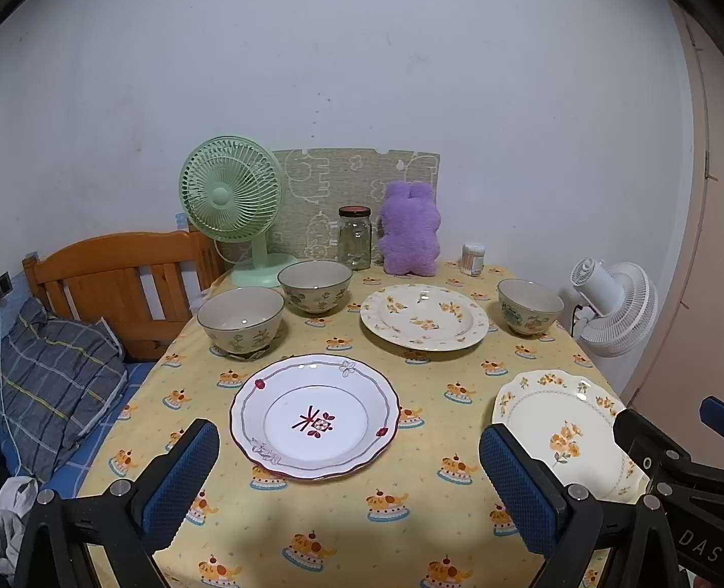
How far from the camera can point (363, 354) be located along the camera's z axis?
439mm

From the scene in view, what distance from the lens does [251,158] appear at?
48.8cm

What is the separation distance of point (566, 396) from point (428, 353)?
0.212 metres

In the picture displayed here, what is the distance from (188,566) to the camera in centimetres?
15.2

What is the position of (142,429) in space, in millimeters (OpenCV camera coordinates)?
(-267, 156, 282)

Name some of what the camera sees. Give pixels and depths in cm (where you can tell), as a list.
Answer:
- glass jar (355,237)
- purple plush toy (408,229): 67.4 cm
- green fan (230,201): 51.2 cm
- wooden headboard (117,281): 77.0 cm
- small white container (473,257): 70.6 cm

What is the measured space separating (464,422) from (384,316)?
229mm

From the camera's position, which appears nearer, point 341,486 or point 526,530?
point 526,530

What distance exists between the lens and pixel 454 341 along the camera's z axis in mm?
416

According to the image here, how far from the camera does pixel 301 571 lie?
16.9 centimetres

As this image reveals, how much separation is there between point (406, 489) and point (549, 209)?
2.692ft

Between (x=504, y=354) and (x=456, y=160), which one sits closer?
(x=504, y=354)

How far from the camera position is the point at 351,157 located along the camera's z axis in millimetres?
698

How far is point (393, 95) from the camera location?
0.631 m

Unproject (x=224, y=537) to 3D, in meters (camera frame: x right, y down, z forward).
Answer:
(-0.118, 0.206, 0.187)

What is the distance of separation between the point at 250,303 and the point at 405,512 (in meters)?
0.367

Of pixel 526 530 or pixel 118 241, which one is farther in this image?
pixel 118 241

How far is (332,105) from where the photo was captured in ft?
2.099
